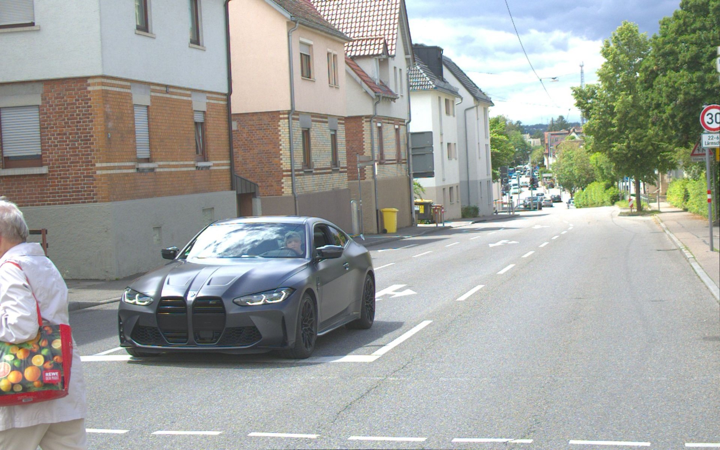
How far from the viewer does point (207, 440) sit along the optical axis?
8.56 metres

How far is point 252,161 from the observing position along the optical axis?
42333 mm

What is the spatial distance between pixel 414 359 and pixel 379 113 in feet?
139

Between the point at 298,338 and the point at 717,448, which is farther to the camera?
the point at 298,338

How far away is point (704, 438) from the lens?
8218 millimetres

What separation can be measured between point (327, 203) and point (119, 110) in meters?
18.0

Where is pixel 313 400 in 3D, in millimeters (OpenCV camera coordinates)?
(-349, 1410, 10148)

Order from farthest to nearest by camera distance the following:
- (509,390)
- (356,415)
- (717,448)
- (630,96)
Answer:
(630,96) > (509,390) > (356,415) > (717,448)

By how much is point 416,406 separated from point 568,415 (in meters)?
1.15

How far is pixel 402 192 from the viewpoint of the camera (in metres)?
58.9

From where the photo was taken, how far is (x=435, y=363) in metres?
12.4

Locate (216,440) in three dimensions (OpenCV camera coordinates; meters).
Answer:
(-0.94, 1.45, 8.55)

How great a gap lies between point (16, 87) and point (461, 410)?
20.4 metres

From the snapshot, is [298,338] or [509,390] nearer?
[509,390]

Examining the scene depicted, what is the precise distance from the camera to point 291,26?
4184 cm

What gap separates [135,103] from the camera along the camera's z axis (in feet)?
93.2

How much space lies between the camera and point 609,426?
8787mm

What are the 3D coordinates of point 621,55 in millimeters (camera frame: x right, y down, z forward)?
(15402, -9575, 75013)

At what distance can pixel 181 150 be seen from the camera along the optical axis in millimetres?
30992

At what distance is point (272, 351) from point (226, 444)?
12.8 ft

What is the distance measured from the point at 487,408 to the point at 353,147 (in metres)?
40.2

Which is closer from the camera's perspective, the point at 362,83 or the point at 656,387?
the point at 656,387

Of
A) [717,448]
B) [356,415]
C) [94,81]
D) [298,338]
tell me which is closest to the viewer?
[717,448]
